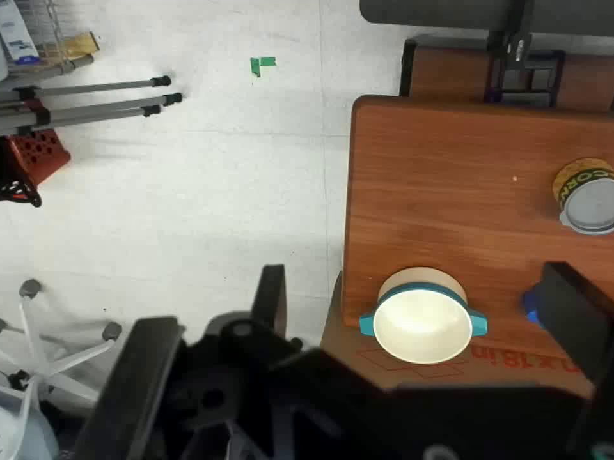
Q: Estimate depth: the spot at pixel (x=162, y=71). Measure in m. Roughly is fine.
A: 1.4 metres
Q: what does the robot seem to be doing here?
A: it seems to be handling kitchen items on a wooden table, like a pot and a can.
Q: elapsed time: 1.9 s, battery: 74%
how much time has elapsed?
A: 1.9 s have elapsed.
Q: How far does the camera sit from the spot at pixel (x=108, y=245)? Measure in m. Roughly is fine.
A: 1.9 metres
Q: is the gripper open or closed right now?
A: the gripper looks open.
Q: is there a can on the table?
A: yes, there is
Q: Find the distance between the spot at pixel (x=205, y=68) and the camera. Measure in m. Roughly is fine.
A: 1.3 metres
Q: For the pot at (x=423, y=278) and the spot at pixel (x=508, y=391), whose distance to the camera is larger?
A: The pot at (x=423, y=278)
